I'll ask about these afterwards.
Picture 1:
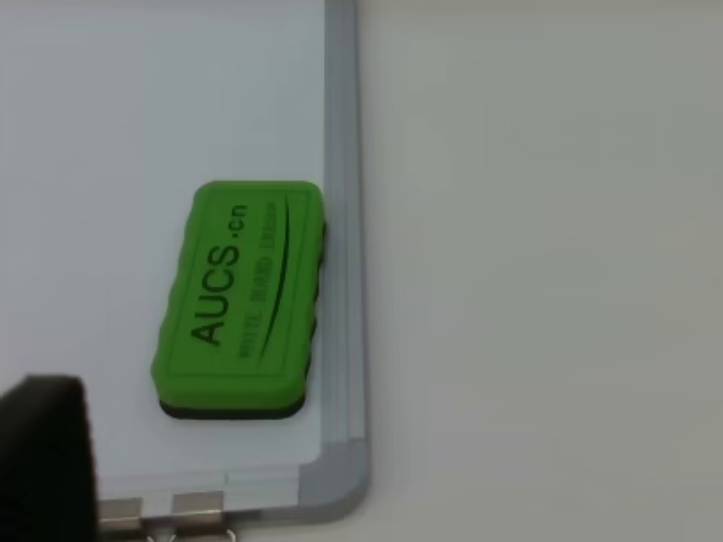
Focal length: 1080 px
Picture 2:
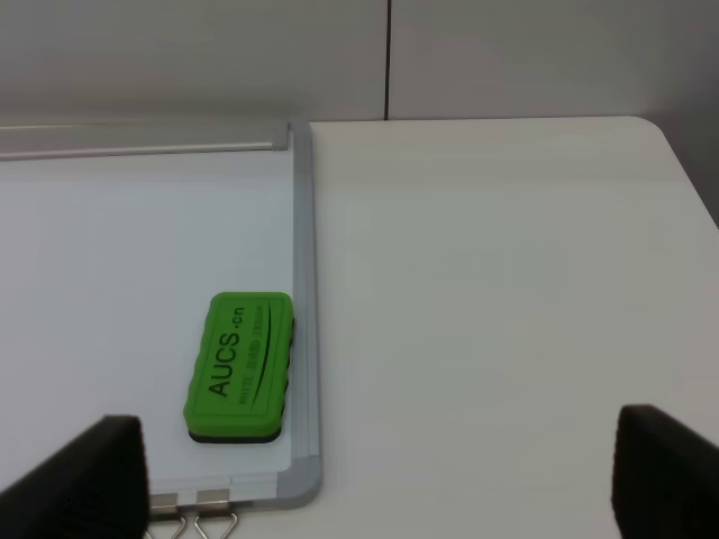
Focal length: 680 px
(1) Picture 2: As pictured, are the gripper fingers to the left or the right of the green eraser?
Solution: right
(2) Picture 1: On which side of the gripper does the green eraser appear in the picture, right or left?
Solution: left
